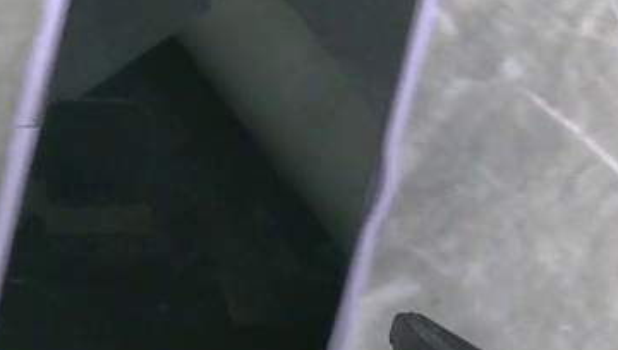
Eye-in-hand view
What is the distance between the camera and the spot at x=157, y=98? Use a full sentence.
Along the camera's viewing axis, the spot at x=157, y=98 is 0.153m out.
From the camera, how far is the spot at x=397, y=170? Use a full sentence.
Looking through the camera, the spot at x=397, y=170 is about 0.176m away.
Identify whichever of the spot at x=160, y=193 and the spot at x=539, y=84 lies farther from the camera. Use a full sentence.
Of the spot at x=160, y=193 and the spot at x=539, y=84, the one sitting further away is the spot at x=539, y=84.
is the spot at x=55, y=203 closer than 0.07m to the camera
No
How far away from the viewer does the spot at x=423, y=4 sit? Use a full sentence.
The spot at x=423, y=4 is at a depth of 0.174m.
